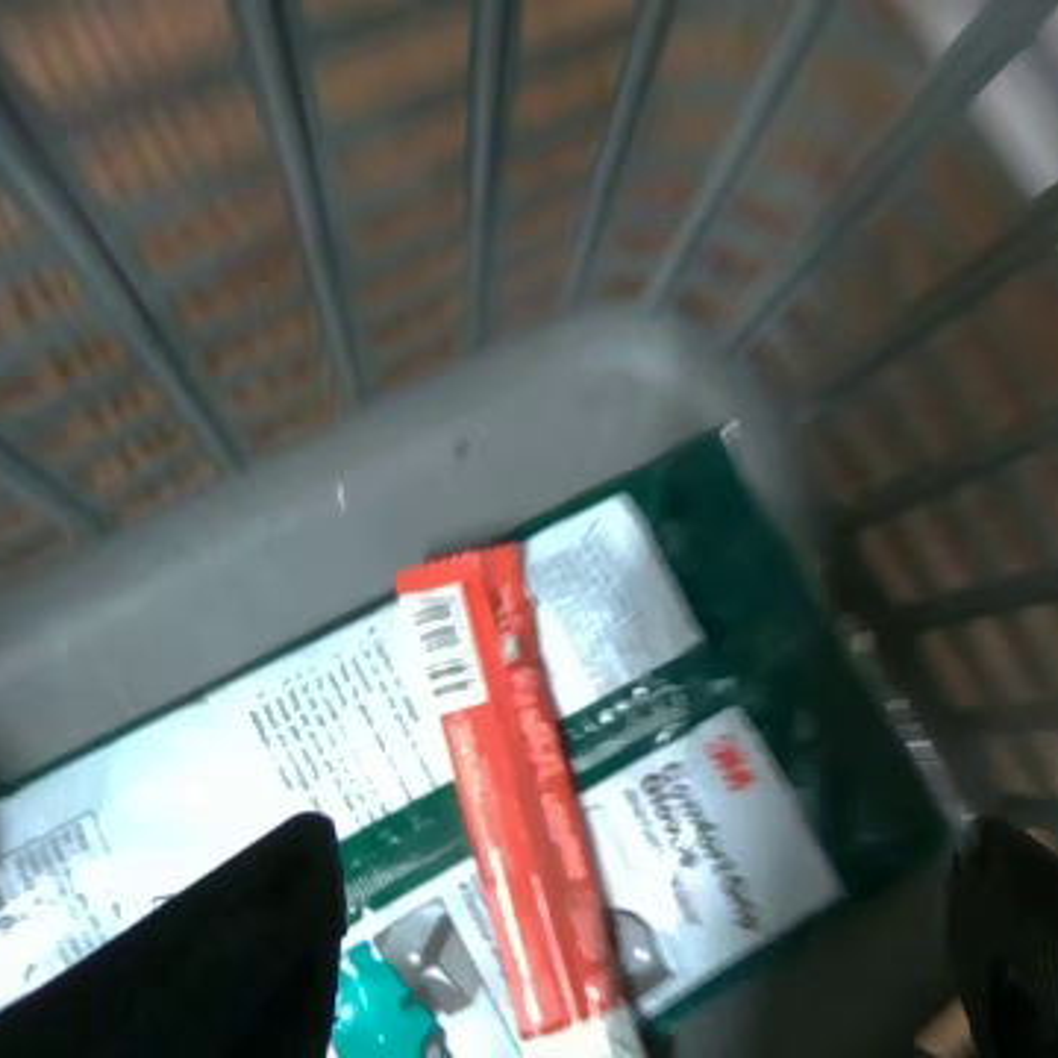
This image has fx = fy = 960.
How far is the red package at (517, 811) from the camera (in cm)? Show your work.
Real span ≈ 2.9 cm
Edges: (465, 824), (573, 798)
Span in pixels = √((573 - 465)² + (824 - 798)²) = 111 px
Depth = focal length × real span / span in pixels = 960 × 2.9 / 111 = 25.1 cm
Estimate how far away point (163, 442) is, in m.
0.218
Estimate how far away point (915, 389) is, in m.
0.236
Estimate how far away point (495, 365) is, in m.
0.285
